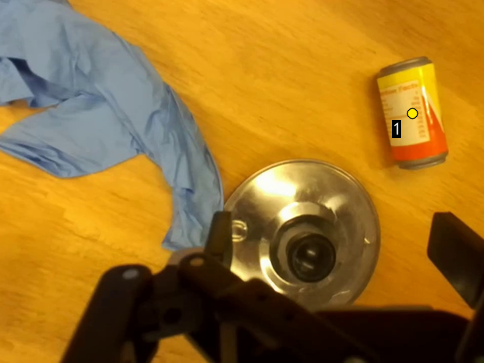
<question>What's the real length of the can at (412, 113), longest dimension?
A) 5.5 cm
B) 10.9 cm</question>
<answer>A</answer>
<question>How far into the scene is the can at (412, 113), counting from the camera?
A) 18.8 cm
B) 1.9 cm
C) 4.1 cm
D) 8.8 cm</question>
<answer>A</answer>
